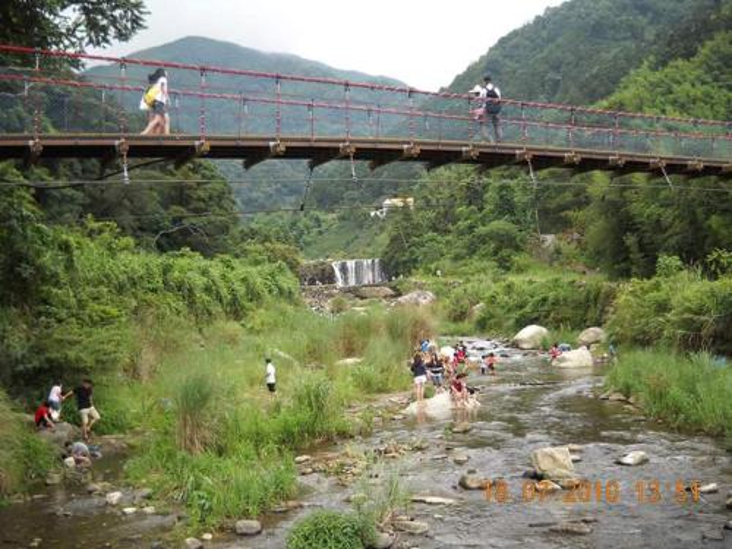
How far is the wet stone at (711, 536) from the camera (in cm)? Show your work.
Endpoints: (701, 535), (724, 535)
Physical size ≈ 25.9 cm
Size in pixels = 724 - 701 = 23 px
Focal length ≈ 740 px
Depth = focal length · physical size / size in pixels = 740 · 25.9 / 23 = 833.3 cm
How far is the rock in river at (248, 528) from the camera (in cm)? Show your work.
Endpoints: (234, 527), (262, 527)
Physical size ≈ 34.9 cm
Size in pixels = 262 - 234 = 28 px
Depth = focal length · physical size / size in pixels = 740 · 34.9 / 28 = 922.4 cm
